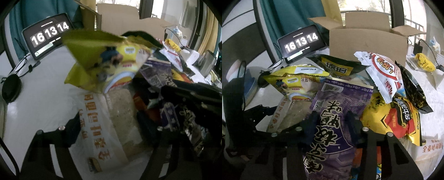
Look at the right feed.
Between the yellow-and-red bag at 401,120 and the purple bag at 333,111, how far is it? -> 103 millimeters
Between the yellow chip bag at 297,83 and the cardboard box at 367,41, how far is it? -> 222 millimeters
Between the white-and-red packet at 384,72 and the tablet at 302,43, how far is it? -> 436 millimeters
